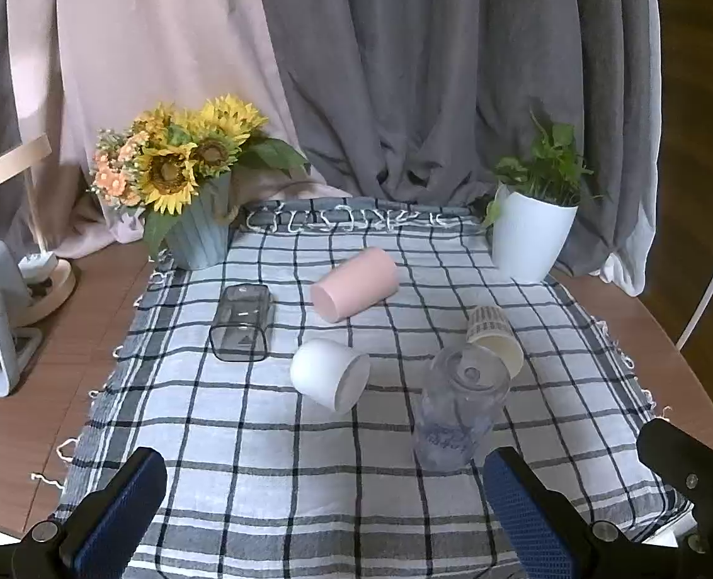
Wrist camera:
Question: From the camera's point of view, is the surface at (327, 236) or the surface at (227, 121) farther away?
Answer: surface at (327, 236)

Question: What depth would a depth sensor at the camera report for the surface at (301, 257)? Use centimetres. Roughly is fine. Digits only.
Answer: 64

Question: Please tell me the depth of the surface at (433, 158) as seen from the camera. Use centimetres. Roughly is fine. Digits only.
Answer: 65

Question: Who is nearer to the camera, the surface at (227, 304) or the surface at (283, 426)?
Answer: surface at (283, 426)

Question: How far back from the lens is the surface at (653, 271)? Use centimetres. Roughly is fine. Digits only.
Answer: 59

